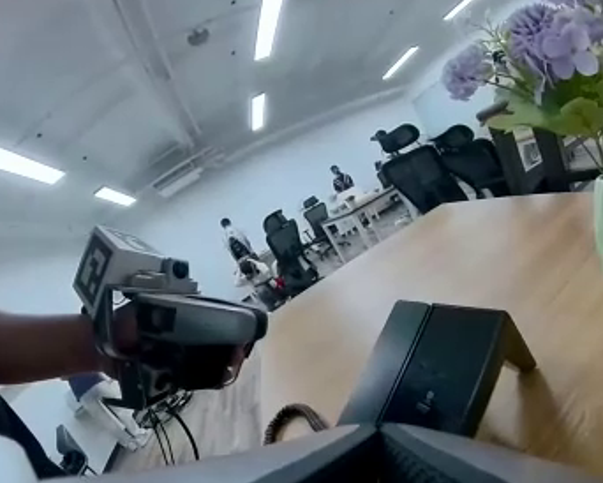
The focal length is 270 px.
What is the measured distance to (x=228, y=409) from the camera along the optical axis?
6.598ft

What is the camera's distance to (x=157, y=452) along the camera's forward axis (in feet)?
6.58

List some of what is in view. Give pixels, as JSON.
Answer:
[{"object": "coiled black cord", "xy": [291, 415]}]

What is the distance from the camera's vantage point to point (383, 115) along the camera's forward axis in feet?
17.49

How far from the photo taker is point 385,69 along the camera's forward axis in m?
4.75

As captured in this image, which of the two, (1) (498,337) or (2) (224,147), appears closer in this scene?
(1) (498,337)

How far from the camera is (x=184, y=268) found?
0.27 m

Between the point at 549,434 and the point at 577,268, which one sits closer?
the point at 549,434

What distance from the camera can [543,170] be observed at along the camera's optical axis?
1.701 ft

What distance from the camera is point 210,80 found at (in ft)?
11.67

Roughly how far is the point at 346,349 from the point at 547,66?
43.1 centimetres

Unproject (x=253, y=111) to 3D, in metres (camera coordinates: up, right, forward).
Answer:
(1.949, -0.782, 4.075)

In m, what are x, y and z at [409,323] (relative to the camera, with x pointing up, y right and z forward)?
(-0.071, 0.092, 0.210)

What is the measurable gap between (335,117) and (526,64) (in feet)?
18.59

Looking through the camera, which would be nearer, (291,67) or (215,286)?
(291,67)

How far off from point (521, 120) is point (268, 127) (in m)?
5.49

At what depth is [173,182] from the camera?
4825 millimetres

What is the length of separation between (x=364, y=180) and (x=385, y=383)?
17.117ft
